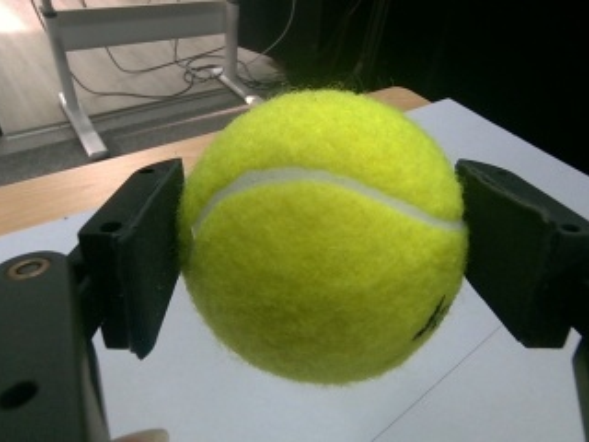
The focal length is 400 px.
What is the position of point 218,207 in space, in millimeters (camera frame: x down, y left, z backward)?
(-3, 16, -85)

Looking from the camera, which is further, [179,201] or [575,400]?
[575,400]

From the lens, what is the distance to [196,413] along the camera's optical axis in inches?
10.03

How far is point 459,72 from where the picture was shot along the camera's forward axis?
1427 mm

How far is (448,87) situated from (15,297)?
1628 mm

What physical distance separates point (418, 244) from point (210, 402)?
22.7 centimetres

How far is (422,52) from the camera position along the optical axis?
1.503 m

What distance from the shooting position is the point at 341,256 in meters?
0.079

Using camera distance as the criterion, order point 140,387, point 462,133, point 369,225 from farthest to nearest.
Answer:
point 462,133
point 140,387
point 369,225

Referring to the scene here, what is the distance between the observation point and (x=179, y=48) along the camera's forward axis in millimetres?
2403

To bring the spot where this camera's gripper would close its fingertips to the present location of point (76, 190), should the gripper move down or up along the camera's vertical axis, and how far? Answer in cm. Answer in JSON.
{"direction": "up", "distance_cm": 2.8}

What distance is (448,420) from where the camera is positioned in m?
0.274

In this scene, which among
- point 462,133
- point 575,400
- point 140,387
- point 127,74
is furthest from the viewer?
point 127,74

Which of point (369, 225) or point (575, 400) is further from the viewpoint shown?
point (575, 400)

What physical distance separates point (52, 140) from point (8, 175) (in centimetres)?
24.9

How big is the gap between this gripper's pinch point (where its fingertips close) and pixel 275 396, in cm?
20.4

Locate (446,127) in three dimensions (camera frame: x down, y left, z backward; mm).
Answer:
(-138, -225, -591)

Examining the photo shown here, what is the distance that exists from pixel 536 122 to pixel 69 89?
69.05 inches

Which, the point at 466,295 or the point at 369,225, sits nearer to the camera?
the point at 369,225

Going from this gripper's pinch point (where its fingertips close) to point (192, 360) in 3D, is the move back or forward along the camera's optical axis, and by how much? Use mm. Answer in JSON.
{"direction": "forward", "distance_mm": 173}

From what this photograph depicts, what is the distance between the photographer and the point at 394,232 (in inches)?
3.17

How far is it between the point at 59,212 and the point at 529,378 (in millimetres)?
448

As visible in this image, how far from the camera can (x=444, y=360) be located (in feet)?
1.015

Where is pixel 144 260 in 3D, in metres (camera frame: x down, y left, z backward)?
(0.008, 0.031, -0.081)

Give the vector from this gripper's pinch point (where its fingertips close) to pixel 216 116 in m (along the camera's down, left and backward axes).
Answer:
(-0.490, 0.376, -1.789)

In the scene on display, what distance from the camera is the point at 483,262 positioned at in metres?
0.096
